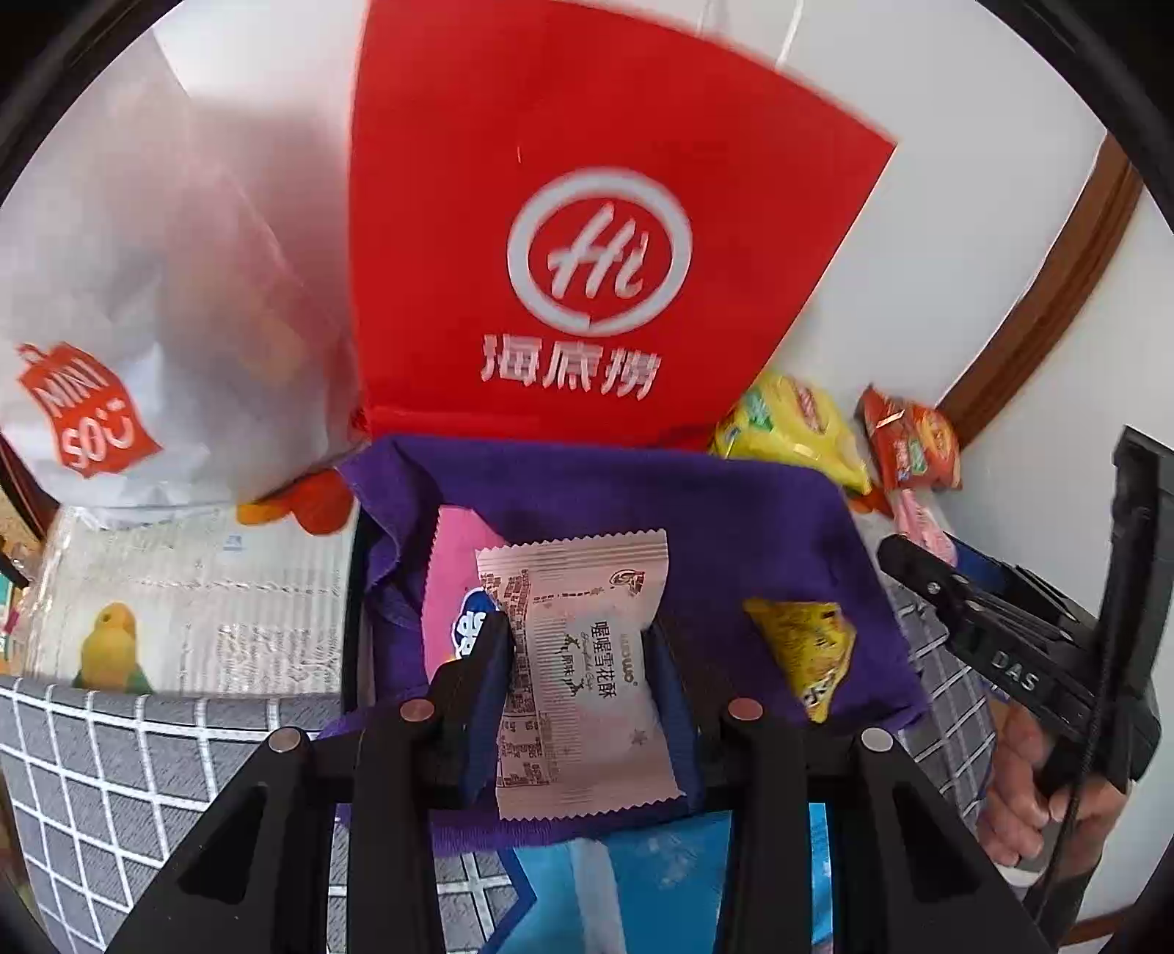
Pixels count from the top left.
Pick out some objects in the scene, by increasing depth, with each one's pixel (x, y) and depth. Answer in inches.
1. red paper bag: [570, 221]; 6.4 in
2. pink snack packet: [456, 604]; 6.4 in
3. yellow chip bag: [812, 643]; 8.6 in
4. purple cloth: [737, 531]; 11.9 in
5. yellow chip bag: [781, 418]; 13.1 in
6. red snack packet: [913, 445]; 15.8 in

